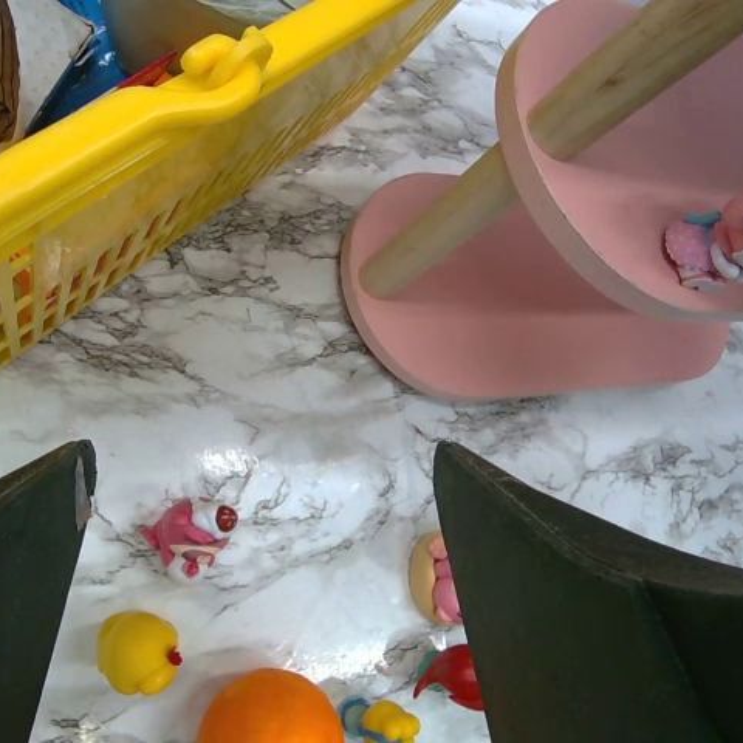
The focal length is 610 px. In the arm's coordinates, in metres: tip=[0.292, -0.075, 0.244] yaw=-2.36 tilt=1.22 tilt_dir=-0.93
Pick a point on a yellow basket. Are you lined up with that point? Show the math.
Yellow basket: at (33, 232)
Spot straight below the gripper: (136, 526)
Offset right in the picture ≈ -0.059 m
Offset up in the picture ≈ 0.051 m
Picture right, in the arm's axes = (cos(yaw), sin(yaw)) = (cos(-2.36), sin(-2.36)) = (-0.710, -0.704)
Picture up, in the arm's axes = (-sin(yaw), cos(yaw)) = (0.704, -0.710)
Move = offset right * picture right + offset up * picture up = -0.059 * (-0.710, -0.704) + 0.051 * (0.704, -0.710) = (0.078, 0.005) m
Goal = tip + move = (0.292, -0.075) + (0.078, 0.005) = (0.370, -0.070) m
Distance to move = sqrt(0.078^2 + 0.005^2) = 0.078 m
Lined up (within 0.02 m)? 0.078 >= 0.02, so no
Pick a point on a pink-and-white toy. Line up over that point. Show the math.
Pink-and-white toy: at (195, 527)
Spot straight below the gripper: (136, 526)
Offset right in the picture ≈ 0.023 m
Offset up in the picture ≈ -0.004 m
Picture right, in the arm's axes = (cos(yaw), sin(yaw)) = (cos(-2.36), sin(-2.36)) = (-0.710, -0.704)
Picture up, in the arm's axes = (-sin(yaw), cos(yaw)) = (0.704, -0.710)
Move = offset right * picture right + offset up * picture up = 0.023 * (-0.710, -0.704) + (-0.004) * (0.704, -0.710) = (-0.019, -0.013) m
Goal = tip + move = (0.292, -0.075) + (-0.019, -0.013) = (0.273, -0.088) m
Distance to move = sqrt((-0.019)^2 + (-0.013)^2) = 0.023 m
Already lined up (within 0.02 m)? 0.023 >= 0.02, so no
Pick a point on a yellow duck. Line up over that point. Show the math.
Yellow duck: at (136, 641)
Spot straight below the gripper: (136, 526)
Offset right in the picture ≈ -0.002 m
Offset up in the picture ≈ -0.059 m
Picture right, in the arm's axes = (cos(yaw), sin(yaw)) = (cos(-2.36), sin(-2.36)) = (-0.710, -0.704)
Picture up, in the arm's axes = (-sin(yaw), cos(yaw)) = (0.704, -0.710)
Move = offset right * picture right + offset up * picture up = -0.002 * (-0.710, -0.704) + (-0.059) * (0.704, -0.710) = (-0.040, 0.043) m
Goal = tip + move = (0.292, -0.075) + (-0.040, 0.043) = (0.252, -0.032) m
Distance to move = sqrt((-0.040)^2 + 0.043^2) = 0.059 m
Already lined up (within 0.02 m)? 0.059 >= 0.02, so no
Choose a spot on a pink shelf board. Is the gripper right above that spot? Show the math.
Pink shelf board: at (701, 146)
Spot straight below the gripper: (136, 526)
Offset right in the picture ≈ 0.251 m
Offset up in the picture ≈ 0.186 m
Picture right, in the arm's axes = (cos(yaw), sin(yaw)) = (cos(-2.36), sin(-2.36)) = (-0.710, -0.704)
Picture up, in the arm's axes = (-sin(yaw), cos(yaw)) = (0.704, -0.710)
Move = offset right * picture right + offset up * picture up = 0.251 * (-0.710, -0.704) + 0.186 * (0.704, -0.710) = (-0.047, -0.309) m
Goal = tip + move = (0.292, -0.075) + (-0.047, -0.309) = (0.245, -0.384) m
Distance to move = sqrt((-0.047)^2 + (-0.309)^2) = 0.313 m
Lined up (within 0.02 m)? 0.313 >= 0.02, so no
